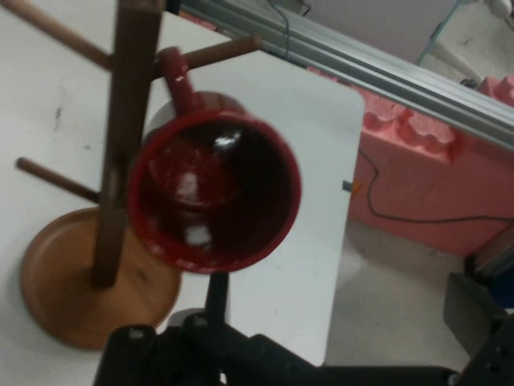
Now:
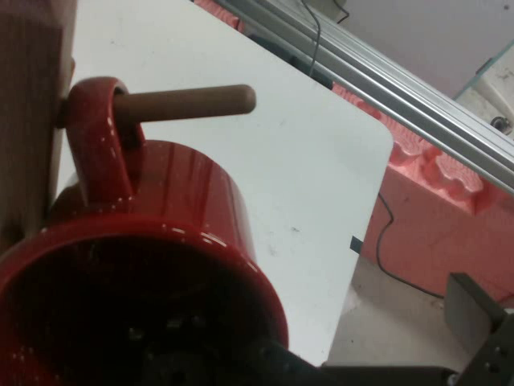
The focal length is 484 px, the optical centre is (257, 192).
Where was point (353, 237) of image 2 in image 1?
[344, 181]
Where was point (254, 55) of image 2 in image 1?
hidden
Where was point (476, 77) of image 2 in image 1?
[431, 42]
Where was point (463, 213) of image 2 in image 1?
[442, 163]
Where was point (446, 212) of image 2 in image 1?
[426, 166]
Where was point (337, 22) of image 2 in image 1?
[302, 15]
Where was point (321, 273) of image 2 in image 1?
[323, 211]
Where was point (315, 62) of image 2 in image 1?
[288, 52]
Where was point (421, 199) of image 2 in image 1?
[402, 158]
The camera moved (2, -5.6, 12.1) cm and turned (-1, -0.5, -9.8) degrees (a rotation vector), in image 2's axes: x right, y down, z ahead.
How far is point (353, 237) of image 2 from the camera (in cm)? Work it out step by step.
In image 1: (344, 181)
Lens distortion: small
With the camera's turn undone = (344, 181) rotated by (1, 0.5, 9.8) degrees = (350, 188)
Disparity in y = 188 - 237 = -49 px
Pixels from centre = 188 - 192 = -4 px
Depth = (focal length × move down - pixels from centre × move ahead) / disparity = (484 × (-5.6) - (-4) × 12.1) / (-49) = (-2710.4 - (-48.4)) / (-49) = -2662 / (-49) = 54.3 cm
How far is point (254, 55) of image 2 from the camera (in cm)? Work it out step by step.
In image 1: hidden, so can't triangulate
Depth ≈ 64.2 cm
